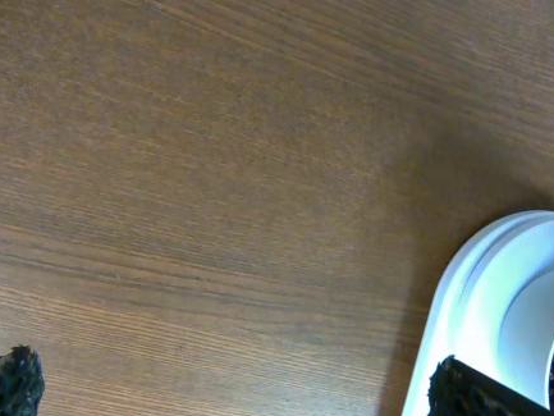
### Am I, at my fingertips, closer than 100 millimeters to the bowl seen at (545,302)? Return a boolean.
False

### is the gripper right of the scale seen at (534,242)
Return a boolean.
False

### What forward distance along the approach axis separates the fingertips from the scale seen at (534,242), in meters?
Moving straight along its axis, the tool tip reaches the level of the scale seen at (534,242) after 0.154 meters.

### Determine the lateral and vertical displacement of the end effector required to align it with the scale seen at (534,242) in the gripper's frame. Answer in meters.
The in-plane displacement from the gripper axis to the scale seen at (534,242) amounts to 0.178 meters to the right and 0.045 meters down.

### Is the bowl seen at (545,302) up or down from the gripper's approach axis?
For pointing at the bowl seen at (545,302), the required vertical shift in the gripper frame is down.

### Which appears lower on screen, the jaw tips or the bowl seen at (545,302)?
The jaw tips are lower in the 2D image.

